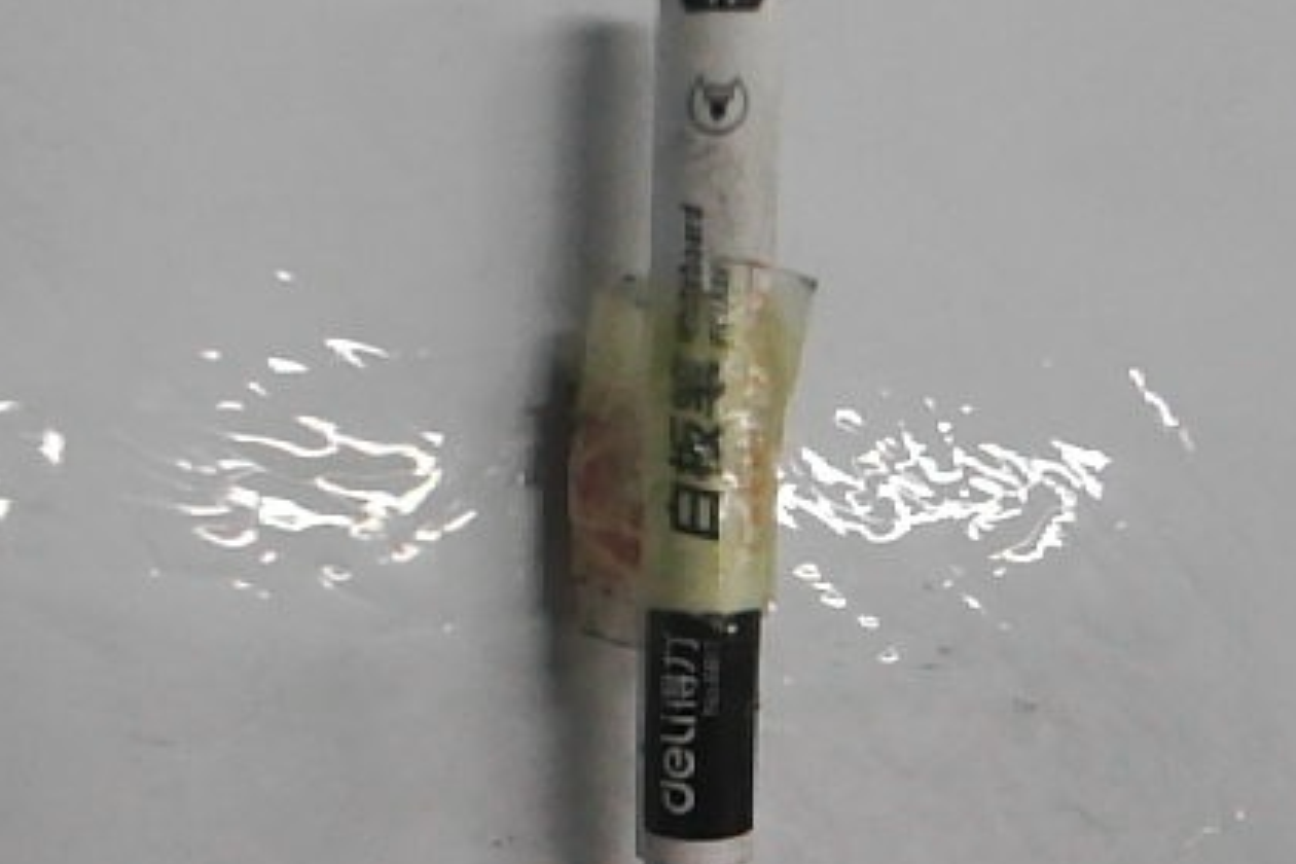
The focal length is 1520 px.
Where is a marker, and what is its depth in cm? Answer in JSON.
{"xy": [714, 418], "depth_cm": 18.3}
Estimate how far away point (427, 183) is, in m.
0.189
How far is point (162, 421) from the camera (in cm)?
18.0
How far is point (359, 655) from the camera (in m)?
0.198
